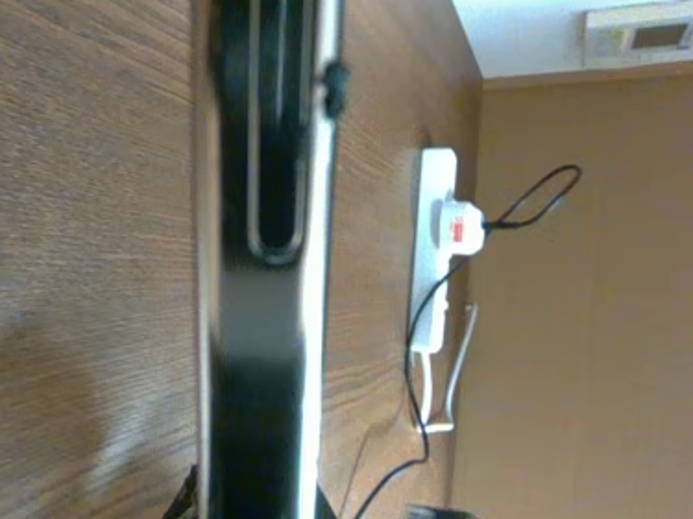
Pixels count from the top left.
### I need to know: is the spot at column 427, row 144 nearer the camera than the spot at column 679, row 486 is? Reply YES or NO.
YES

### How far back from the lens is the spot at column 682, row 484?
90 centimeters

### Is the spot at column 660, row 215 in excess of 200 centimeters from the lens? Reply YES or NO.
NO

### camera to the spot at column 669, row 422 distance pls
91 centimeters

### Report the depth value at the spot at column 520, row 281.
100 centimeters

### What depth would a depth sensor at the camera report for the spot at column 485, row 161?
105 centimeters

